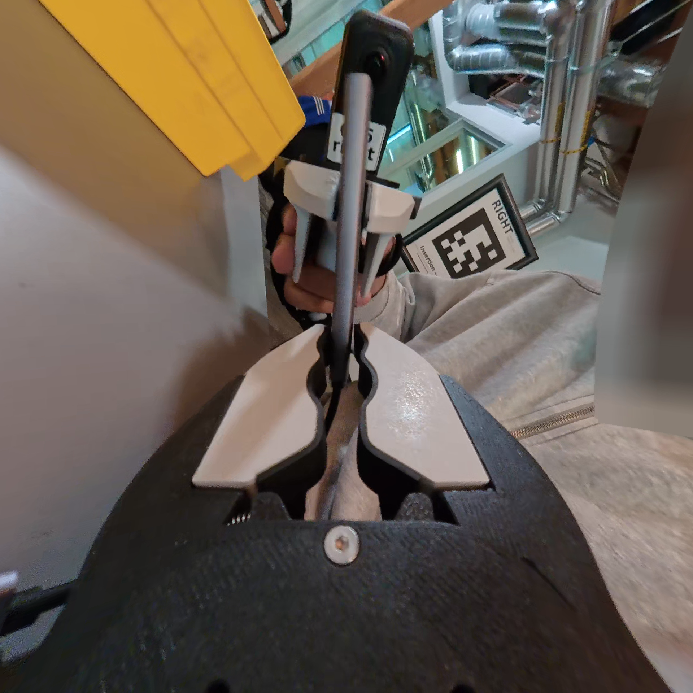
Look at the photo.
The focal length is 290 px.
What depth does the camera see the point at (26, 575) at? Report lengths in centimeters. approx. 6.7cm
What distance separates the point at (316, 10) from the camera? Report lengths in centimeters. approx. 449.9cm
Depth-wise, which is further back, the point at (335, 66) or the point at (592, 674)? the point at (335, 66)
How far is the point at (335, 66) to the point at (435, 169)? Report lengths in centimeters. approx. 261.5cm
